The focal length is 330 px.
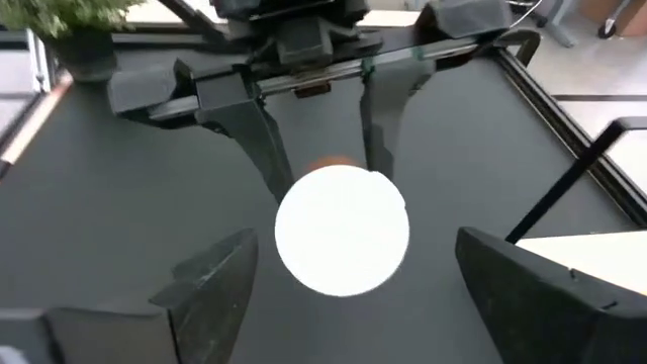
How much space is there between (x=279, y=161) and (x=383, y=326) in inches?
7.57

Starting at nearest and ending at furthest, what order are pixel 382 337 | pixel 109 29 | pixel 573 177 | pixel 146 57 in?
1. pixel 573 177
2. pixel 382 337
3. pixel 109 29
4. pixel 146 57

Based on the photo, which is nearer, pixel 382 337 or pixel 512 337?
pixel 512 337

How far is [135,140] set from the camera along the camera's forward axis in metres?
0.40

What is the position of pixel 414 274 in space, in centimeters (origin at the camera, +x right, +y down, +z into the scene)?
(8.4, 8.7, 31.1)

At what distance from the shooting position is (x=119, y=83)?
5.65 inches

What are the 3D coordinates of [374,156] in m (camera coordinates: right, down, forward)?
(0.024, -0.013, 0.160)

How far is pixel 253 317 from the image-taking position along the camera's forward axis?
27.5 centimetres

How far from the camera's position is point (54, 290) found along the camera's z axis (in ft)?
0.91

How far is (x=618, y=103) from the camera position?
83.00 inches

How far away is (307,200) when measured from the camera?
0.343 ft

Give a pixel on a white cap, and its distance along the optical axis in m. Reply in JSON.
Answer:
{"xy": [343, 231], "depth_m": 0.104}

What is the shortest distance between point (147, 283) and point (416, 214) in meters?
0.27

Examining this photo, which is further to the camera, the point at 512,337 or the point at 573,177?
the point at 573,177

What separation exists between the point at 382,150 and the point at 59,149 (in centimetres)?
41.0

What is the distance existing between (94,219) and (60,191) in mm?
60

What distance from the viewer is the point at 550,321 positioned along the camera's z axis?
0.07m

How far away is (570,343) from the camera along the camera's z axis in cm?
6.3
